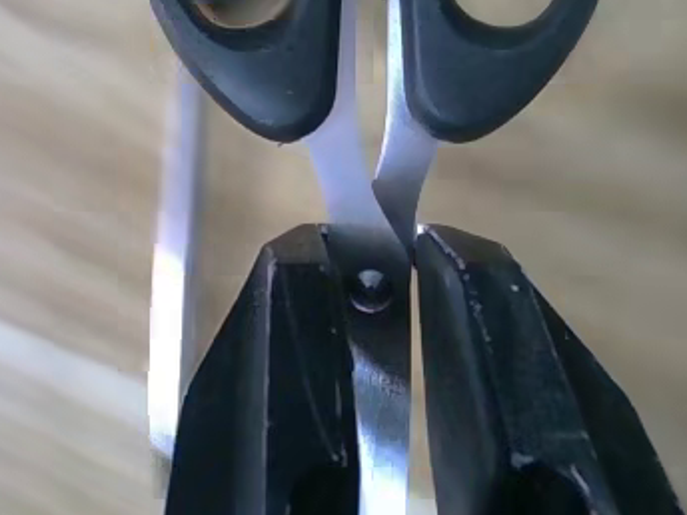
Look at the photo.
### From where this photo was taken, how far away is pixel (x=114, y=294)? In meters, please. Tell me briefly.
Somewhere near 0.182m.

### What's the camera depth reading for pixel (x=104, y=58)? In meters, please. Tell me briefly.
Estimated at 0.170m.

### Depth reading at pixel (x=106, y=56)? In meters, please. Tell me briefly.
0.169m, roughly.

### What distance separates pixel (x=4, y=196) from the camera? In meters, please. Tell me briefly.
Approximately 0.184m.

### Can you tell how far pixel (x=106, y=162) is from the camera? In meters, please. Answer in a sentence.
I'd estimate 0.174m.

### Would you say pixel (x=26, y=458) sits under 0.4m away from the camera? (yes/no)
yes

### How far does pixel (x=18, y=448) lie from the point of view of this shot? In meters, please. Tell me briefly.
0.199m or so.

